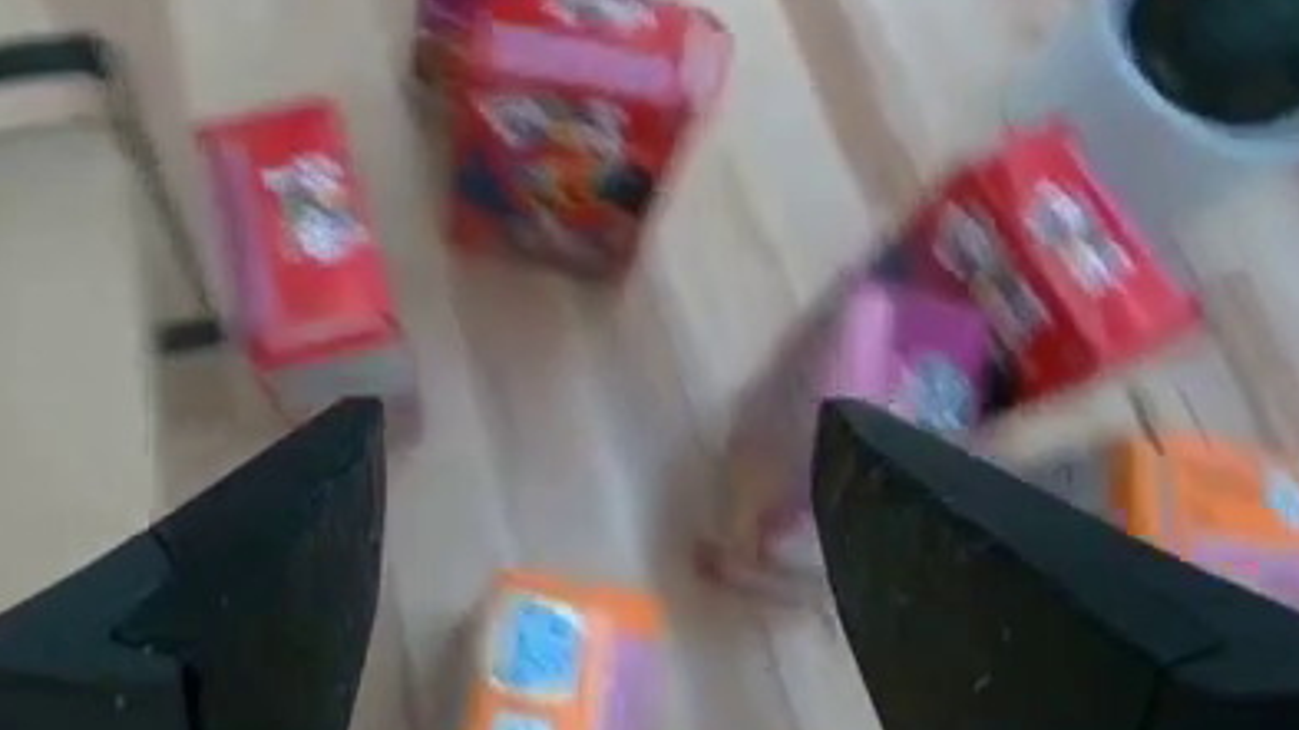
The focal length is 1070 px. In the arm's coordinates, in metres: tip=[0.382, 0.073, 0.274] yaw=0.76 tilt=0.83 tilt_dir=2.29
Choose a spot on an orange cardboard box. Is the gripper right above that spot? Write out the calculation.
Orange cardboard box: at (527, 705)
Where the gripper would land: (525, 646)
Offset right in the image: about 0.000 m
Offset up in the image: about -0.013 m
Image right, in the arm's axes = (cos(yaw), sin(yaw)) = (cos(0.76), sin(0.76)) = (0.725, 0.689)
Image up, in the arm's axes = (-sin(yaw), cos(yaw)) = (-0.689, 0.725)
Move = offset right * image right + offset up * image up = 0.000 * (0.725, 0.689) + (-0.013) * (-0.689, 0.725) = (0.009, -0.009) m
Goal = tip + move = (0.382, 0.073) + (0.009, -0.009) = (0.391, 0.064) m
Distance to move = sqrt(0.009^2 + (-0.009)^2) = 0.013 m
Lined up (within 0.02 m)? 0.013 < 0.02, so yes
